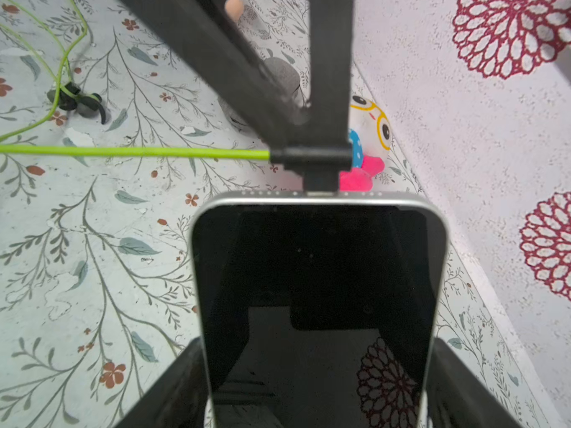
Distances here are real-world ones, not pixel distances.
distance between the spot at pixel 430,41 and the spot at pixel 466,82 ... 4.7 in
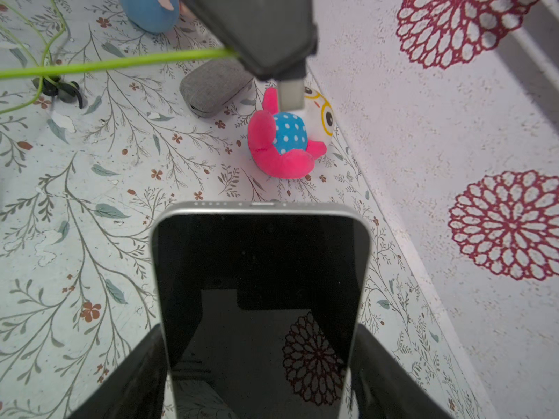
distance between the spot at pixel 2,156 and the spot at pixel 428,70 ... 25.6 in
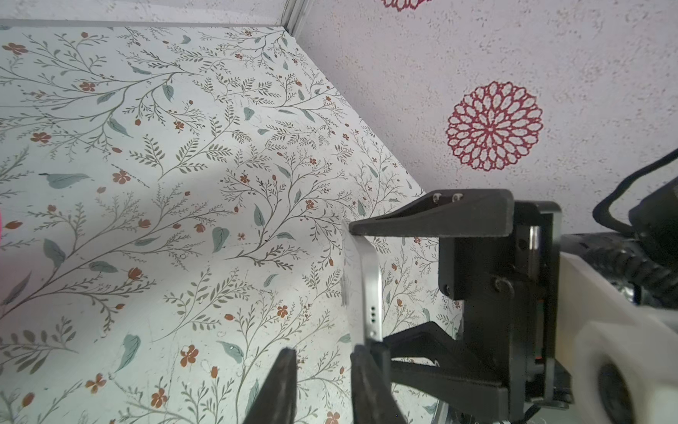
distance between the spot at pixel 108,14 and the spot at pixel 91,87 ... 5.8 in
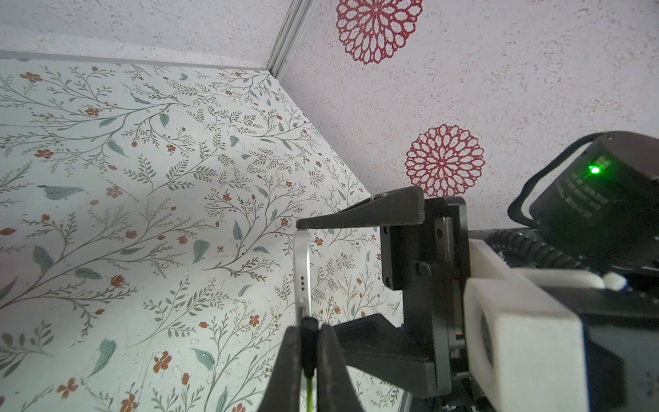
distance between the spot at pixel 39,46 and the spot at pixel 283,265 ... 18.3 in
